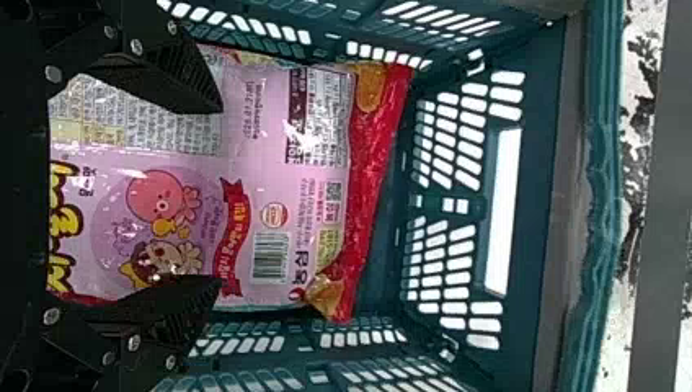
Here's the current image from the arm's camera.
How far into the scene is the point at (x=638, y=95), counting from the camera (m)? Roughly 1.48 meters
I want to know how far the point at (x=653, y=111) is from the camera. I need it in m. Roughly 1.52 meters
is the point at (x=666, y=82) further away than 3 meters from cam
Return a boolean. False
Tell me how far it is between the point at (x=648, y=237) and the point at (x=638, y=95). I need it in m. Roughly 0.62 meters
From where this photo was taken, how far away is the point at (x=648, y=237) (m)? Roughly 1.54 meters
Give me the depth of the point at (x=630, y=306). I need it in m. Roughly 1.52 meters
Distance from the point at (x=653, y=111) to the point at (x=630, y=306) (m)? Roughly 0.85 meters
is the point at (x=643, y=307) further away than 0.85 meters from cam
Return a boolean. True
